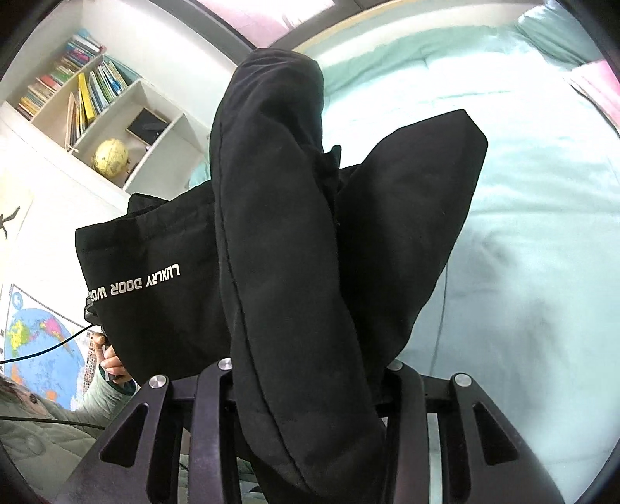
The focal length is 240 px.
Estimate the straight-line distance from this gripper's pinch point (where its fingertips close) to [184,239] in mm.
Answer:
110

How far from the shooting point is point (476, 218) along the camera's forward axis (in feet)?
1.040

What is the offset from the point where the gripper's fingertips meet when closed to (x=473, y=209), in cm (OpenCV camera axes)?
(27.9, -12.4, 19.6)

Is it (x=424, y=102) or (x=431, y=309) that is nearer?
(x=431, y=309)

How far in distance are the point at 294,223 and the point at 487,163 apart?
46.4cm

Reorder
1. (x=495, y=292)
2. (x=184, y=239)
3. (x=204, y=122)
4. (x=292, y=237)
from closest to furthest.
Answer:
1. (x=292, y=237)
2. (x=184, y=239)
3. (x=495, y=292)
4. (x=204, y=122)

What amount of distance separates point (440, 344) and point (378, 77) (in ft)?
3.002

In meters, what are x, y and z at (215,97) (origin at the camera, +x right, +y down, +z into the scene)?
(-0.524, -0.931, 1.048)

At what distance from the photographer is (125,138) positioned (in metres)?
1.003

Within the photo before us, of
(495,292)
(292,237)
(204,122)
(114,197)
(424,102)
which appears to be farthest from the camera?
(204,122)

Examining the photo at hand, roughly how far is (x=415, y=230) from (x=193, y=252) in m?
0.144

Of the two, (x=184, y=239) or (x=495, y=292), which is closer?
(x=184, y=239)

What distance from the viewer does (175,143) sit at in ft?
4.056

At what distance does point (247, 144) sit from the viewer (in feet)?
0.266

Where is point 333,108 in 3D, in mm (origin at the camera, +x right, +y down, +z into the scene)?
(100, -593, 789)

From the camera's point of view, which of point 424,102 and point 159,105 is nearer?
point 424,102

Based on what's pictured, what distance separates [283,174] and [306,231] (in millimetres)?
23

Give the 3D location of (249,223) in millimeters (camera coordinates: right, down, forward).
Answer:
(-20, -13, 79)

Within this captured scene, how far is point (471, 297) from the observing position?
10.83 inches

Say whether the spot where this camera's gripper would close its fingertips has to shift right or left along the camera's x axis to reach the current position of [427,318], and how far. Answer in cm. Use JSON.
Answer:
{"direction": "right", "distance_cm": 17.1}

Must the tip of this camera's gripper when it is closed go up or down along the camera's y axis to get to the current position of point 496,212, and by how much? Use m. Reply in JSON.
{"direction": "up", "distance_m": 0.116}

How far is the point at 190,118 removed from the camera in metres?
1.178

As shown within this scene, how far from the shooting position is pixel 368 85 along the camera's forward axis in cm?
70.9

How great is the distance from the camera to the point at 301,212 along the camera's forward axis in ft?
0.256

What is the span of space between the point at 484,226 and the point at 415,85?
57.8 centimetres

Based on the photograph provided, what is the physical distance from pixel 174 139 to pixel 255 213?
162.1 cm

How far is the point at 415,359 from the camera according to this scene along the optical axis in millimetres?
288
